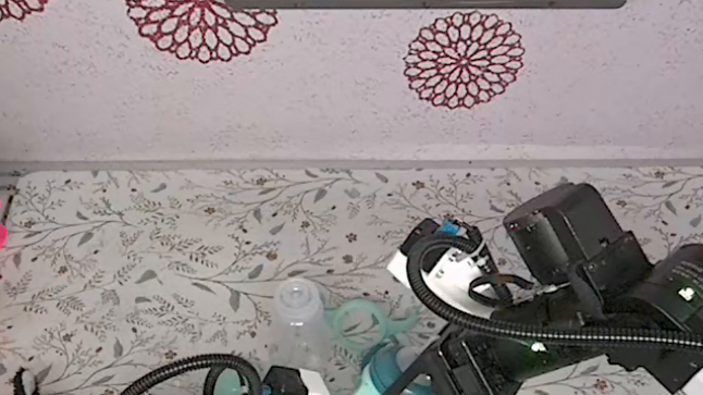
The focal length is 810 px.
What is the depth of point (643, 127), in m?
1.246
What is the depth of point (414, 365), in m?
0.613
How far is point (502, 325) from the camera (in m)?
0.604
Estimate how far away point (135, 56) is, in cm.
113.1
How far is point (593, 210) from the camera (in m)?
0.542
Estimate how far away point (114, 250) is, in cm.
113.6
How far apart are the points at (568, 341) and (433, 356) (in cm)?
9.6
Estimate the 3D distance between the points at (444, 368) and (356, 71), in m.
0.660
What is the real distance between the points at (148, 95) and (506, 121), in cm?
53.8
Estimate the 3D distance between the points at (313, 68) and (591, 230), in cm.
68.5
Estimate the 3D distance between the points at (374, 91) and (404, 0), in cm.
26.1
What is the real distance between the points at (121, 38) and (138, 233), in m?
0.271
